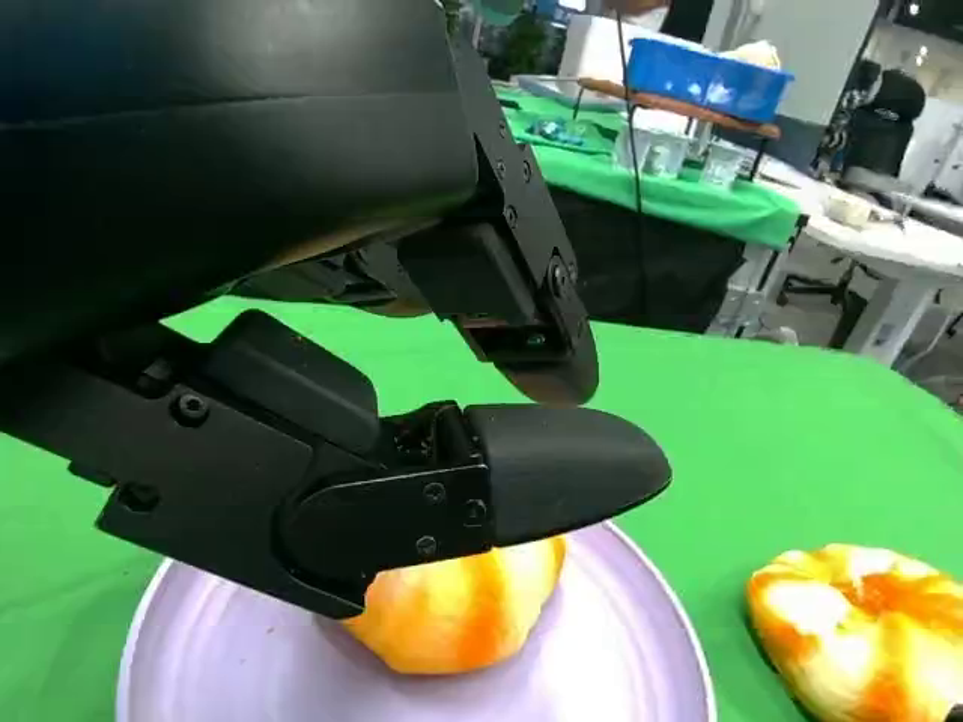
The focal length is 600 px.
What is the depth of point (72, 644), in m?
0.20
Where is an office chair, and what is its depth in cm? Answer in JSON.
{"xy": [814, 283], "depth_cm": 304.1}
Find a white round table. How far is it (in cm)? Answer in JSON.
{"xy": [888, 248], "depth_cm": 93.8}
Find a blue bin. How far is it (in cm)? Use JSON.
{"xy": [707, 77], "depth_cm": 85.8}
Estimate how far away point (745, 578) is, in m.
0.29
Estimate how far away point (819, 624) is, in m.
0.23
